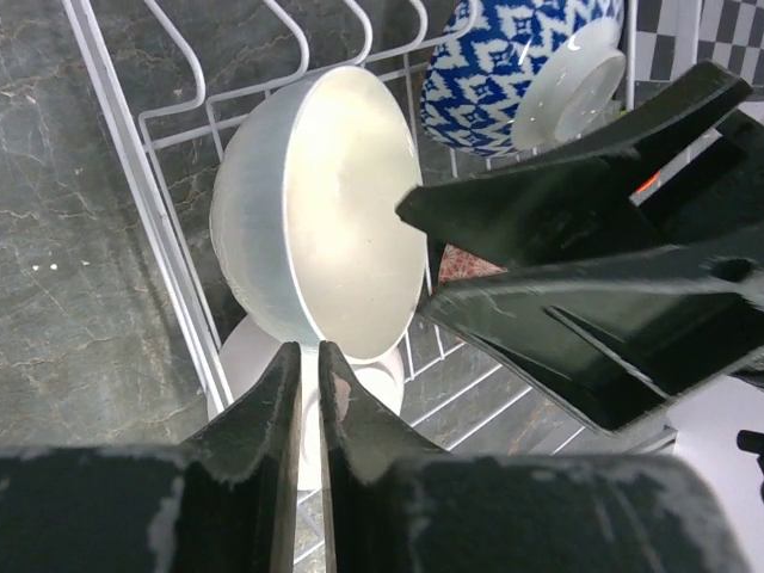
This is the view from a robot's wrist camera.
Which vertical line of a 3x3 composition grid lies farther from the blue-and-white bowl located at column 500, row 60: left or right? left
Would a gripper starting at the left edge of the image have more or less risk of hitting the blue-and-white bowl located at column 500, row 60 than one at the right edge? less
